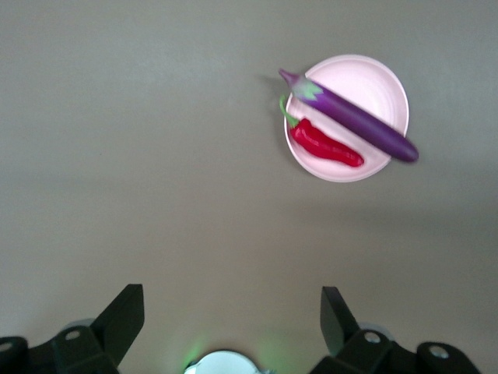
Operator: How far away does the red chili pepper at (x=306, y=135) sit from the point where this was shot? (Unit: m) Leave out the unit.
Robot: 0.483
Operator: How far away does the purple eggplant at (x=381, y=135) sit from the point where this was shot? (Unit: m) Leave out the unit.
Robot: 0.455
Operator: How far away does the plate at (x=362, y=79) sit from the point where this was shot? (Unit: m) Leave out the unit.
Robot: 0.480
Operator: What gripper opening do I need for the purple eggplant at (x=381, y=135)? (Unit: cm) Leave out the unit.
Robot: 3.4
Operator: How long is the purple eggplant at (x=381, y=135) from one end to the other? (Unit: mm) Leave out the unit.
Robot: 247
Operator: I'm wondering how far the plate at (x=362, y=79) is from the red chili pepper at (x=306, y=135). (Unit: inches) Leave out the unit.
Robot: 4.9
